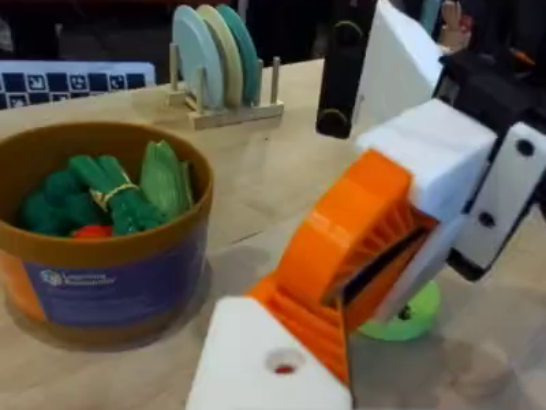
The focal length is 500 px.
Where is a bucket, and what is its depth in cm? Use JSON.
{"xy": [101, 291], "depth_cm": 28.3}
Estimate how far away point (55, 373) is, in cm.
30.5
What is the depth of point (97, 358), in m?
0.32
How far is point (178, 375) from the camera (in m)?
0.32
